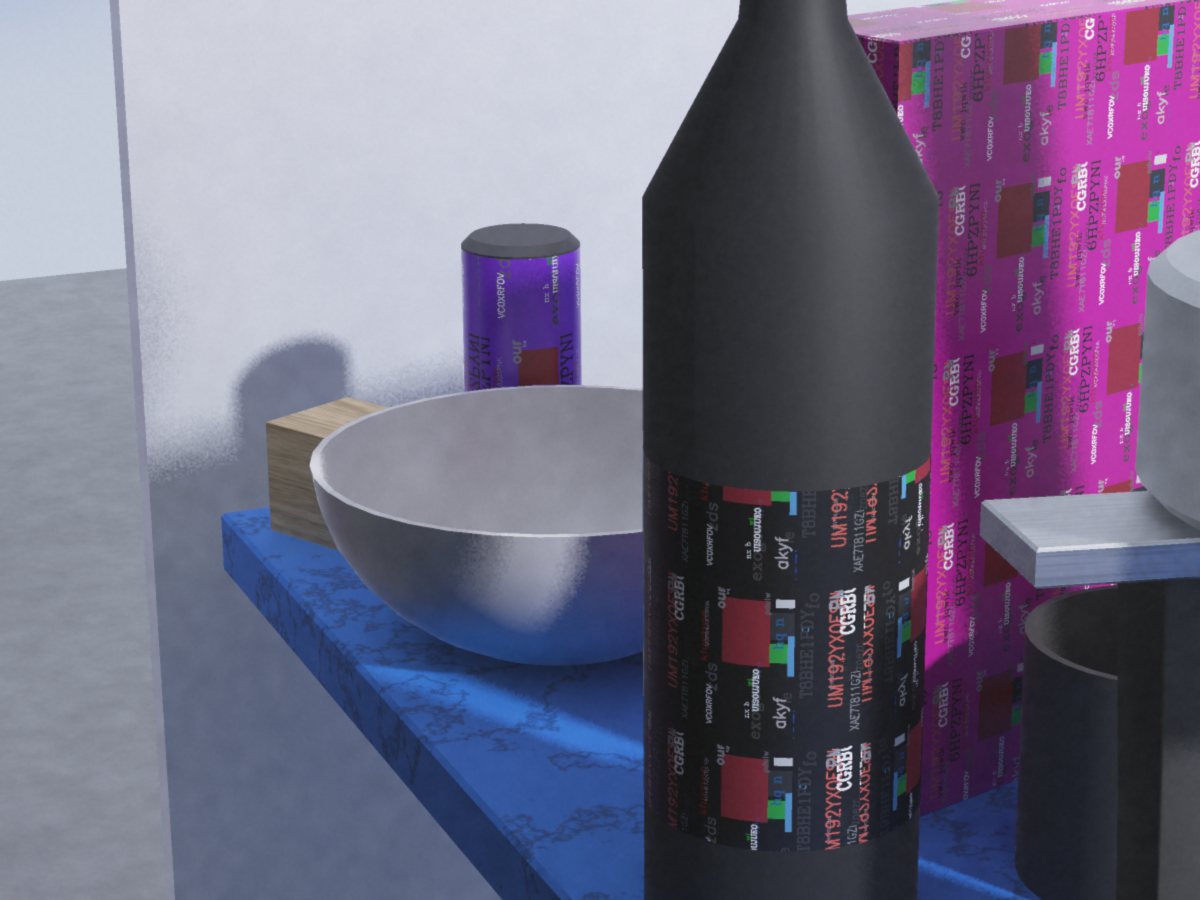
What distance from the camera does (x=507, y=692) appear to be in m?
1.029

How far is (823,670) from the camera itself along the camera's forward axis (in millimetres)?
790

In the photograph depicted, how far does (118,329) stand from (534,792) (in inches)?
162.45

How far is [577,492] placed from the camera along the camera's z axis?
116.2 centimetres

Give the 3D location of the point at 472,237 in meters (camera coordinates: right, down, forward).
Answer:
(-0.056, -0.094, 1.176)

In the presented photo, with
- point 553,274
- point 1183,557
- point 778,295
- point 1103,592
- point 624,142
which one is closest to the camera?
point 1183,557

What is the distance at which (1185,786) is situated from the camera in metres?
0.386

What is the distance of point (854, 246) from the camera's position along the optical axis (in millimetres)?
753

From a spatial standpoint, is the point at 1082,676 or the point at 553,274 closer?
the point at 1082,676

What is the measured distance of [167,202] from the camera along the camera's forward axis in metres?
1.289

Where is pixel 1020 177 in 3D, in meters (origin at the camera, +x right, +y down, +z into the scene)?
(0.138, -0.089, 0.874)

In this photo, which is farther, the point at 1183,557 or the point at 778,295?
the point at 778,295

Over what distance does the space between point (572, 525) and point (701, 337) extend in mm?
396

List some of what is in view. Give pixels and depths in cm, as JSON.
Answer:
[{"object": "bowl", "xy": [498, 487], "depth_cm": 115.9}]

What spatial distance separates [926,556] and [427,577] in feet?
0.829

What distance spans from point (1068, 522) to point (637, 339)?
3.395 feet

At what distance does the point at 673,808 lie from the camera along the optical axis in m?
0.822

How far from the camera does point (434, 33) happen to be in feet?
4.326
